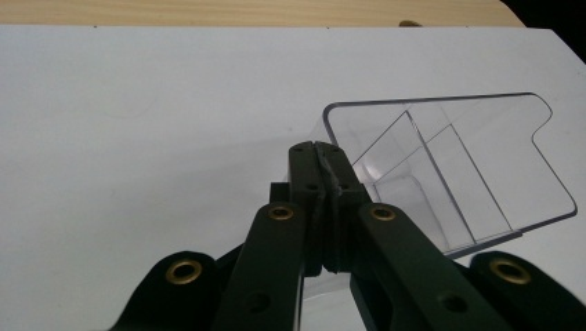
depth of the organizer seen at x=444, y=171	24.9 cm.
estimated depth of the point at x=67, y=290	14.3 cm.
the point at x=541, y=192 depth from viewpoint	27.3 cm.
more distant: the point at x=114, y=254 or the point at x=225, y=33	The point at x=225, y=33.
estimated depth of the point at x=299, y=53	26.4 cm.
further back: the point at x=314, y=157 or the point at x=107, y=221	The point at x=107, y=221.
